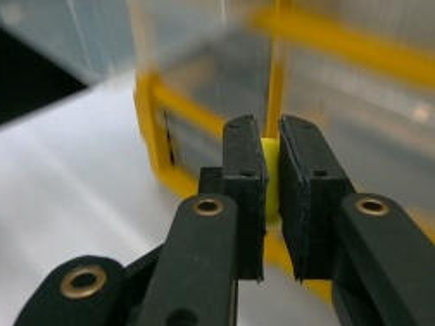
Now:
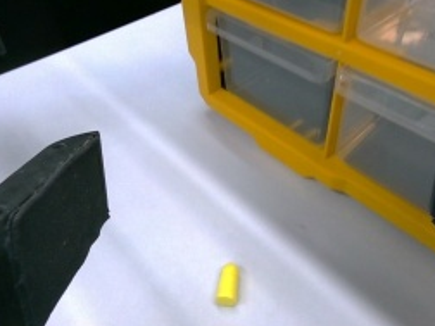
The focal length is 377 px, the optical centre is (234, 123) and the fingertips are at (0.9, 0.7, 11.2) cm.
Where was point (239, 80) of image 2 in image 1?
[186, 161]
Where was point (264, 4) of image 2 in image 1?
[207, 106]
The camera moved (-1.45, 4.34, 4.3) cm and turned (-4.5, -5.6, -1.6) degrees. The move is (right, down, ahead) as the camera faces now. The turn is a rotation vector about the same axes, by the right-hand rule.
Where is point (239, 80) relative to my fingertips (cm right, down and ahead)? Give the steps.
Match in image 1: (186, 161)
Lens distortion: small
Corrected for the turn = (186, 161) rotated by (4.5, 5.6, 1.6) degrees = (223, 130)
Shift in y = 130 - 80 = 50 px
Pixels from centre = 130 - 123 = 7 px
Depth = (focal length * move down - pixels from centre * move ahead) / shift = (377 * 4.34 - 7 * 4.3) / 50 = (1636.18 - 30.1) / 50 = 1606.08 / 50 = 32.1 cm
Right of the camera = (x - centre x) * depth / focal length = (239 - 234) * 32.1 / 377 = 0.4 cm
Down from the camera = (y - centre y) * depth / focal length = (80 - 123) * 32.1 / 377 = -3.7 cm
From the fingertips = (right, down, depth) - fingertips = (0.4, -3.7, 32.1) - (0.9, 0.7, 11.2) = (-0.5, -4.4, 20.9) cm
Between the fingers? no
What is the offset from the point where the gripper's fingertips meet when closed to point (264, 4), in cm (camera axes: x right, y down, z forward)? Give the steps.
Match in image 1: (207, 106)
Lens distortion: small
Corrected for the turn = (207, 106) rotated by (4.5, 5.6, 1.6) degrees = (245, 76)
Shift in y = 76 - 4 = 72 px
Pixels from centre = 76 - 123 = -47 px
Depth = (focal length * move down - pixels from centre * move ahead) / shift = (377 * 4.34 - (-47) * 4.3) / 72 = (1636.18 - (-202.1)) / 72 = 1838.28 / 72 = 25.5 cm
Right of the camera = (x - centre x) * depth / focal length = (264 - 234) * 25.5 / 377 = 2.0 cm
Down from the camera = (y - centre y) * depth / focal length = (4 - 123) * 25.5 / 377 = -8.0 cm
From the fingertips = (right, down, depth) - fingertips = (2.0, -8.0, 25.5) - (0.9, 0.7, 11.2) = (1.1, -8.7, 14.3) cm
Between the fingers? no
